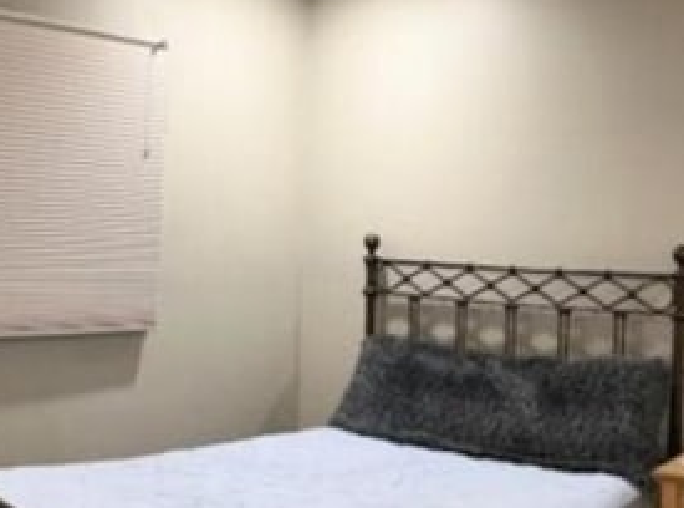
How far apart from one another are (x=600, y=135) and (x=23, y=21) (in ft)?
6.73

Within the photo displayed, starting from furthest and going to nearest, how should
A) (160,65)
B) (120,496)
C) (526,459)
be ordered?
1. (160,65)
2. (526,459)
3. (120,496)

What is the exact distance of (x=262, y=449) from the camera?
3908mm

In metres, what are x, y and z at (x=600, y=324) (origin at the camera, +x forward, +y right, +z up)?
(4.14, 0.95, -0.26)

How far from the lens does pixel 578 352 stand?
418cm

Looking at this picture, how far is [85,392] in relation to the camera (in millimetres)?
4369

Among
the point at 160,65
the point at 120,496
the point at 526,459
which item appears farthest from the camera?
the point at 160,65

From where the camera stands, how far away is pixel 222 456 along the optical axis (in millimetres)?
3761

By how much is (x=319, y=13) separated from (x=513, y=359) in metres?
1.88

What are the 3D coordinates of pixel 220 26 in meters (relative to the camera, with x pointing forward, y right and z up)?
(4.76, -0.48, 0.91)

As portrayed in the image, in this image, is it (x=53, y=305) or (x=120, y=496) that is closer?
(x=120, y=496)

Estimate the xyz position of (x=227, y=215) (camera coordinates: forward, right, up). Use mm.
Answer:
(4815, -463, 154)

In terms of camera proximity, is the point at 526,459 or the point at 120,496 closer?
the point at 120,496

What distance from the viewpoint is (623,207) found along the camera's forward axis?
410 cm

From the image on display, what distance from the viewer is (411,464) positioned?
3737 mm

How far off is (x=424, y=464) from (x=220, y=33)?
6.63 feet

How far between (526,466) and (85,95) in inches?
81.0

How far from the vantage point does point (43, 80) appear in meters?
4.17

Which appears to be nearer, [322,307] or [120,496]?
[120,496]

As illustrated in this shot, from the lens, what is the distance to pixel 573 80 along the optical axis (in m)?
4.23

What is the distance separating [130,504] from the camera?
120 inches

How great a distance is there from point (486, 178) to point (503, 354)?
2.30 feet

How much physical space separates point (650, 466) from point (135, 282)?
6.73 ft
